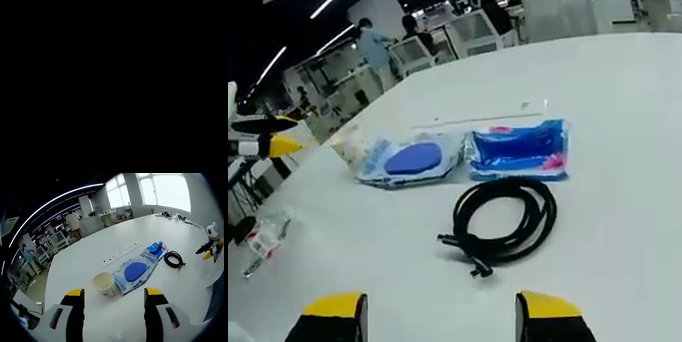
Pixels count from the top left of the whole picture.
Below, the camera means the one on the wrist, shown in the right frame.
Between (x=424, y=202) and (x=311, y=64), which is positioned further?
(x=311, y=64)

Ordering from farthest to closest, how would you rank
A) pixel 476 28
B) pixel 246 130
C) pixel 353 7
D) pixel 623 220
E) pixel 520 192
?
1. pixel 353 7
2. pixel 476 28
3. pixel 246 130
4. pixel 520 192
5. pixel 623 220

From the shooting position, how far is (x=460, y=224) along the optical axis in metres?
0.26

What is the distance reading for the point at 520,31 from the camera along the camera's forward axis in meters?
2.47

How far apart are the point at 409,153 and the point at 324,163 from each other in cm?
34.9

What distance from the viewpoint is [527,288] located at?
0.19 m

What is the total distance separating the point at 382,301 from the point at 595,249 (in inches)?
8.11

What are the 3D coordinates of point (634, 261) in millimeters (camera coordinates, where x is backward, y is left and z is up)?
(-160, -148, -71)

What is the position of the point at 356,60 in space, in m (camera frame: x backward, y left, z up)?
(-4.910, 2.112, 2.429)

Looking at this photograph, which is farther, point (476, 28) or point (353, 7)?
point (353, 7)

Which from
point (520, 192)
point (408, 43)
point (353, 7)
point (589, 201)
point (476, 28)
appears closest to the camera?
point (589, 201)

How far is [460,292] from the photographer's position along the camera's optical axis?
20.5 centimetres

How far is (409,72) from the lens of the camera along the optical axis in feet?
9.98

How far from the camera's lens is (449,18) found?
313.1 centimetres

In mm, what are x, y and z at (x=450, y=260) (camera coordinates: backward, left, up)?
(-239, 4, -87)

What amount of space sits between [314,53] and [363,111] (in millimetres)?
5125

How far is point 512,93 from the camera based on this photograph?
1.680ft

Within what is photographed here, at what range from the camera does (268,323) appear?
23.4 centimetres

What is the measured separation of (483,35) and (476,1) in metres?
0.81

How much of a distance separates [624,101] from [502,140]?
228 mm

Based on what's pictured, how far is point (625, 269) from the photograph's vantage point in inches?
6.27

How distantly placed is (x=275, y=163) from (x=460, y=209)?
83.9 centimetres
